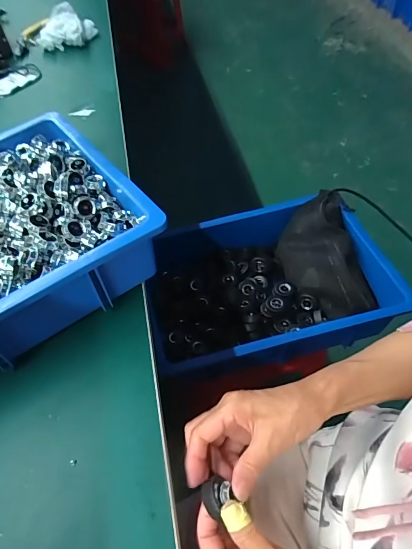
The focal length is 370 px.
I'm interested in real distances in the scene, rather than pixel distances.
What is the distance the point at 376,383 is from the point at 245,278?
409mm

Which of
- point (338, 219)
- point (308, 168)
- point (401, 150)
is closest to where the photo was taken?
point (338, 219)

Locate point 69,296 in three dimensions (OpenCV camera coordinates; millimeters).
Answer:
(-143, 25, 375)

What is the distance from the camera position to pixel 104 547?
0.915 ft

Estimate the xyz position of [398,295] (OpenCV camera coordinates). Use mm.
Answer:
(324, 44, 669)

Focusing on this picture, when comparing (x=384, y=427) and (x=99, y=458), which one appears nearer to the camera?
(x=99, y=458)

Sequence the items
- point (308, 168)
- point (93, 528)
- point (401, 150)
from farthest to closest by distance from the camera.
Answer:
1. point (401, 150)
2. point (308, 168)
3. point (93, 528)

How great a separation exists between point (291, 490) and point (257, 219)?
525 millimetres

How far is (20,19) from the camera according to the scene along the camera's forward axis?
1.32 m

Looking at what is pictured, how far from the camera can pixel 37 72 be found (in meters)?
0.84

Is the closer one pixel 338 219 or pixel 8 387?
pixel 8 387

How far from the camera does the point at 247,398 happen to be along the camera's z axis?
345 mm

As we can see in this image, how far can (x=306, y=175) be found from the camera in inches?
62.79

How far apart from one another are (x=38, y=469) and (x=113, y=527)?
0.09 meters

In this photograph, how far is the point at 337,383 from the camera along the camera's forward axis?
366 millimetres

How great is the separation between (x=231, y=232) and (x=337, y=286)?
9.24 inches

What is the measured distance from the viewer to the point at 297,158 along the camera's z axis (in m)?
1.66

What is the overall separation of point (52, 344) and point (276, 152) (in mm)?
1518

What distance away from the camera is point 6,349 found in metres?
0.36

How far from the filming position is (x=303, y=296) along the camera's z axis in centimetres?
72.6

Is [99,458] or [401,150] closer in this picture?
[99,458]

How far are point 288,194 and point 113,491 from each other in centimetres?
146.3

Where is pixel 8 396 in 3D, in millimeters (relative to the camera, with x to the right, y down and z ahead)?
(-213, 133, 368)
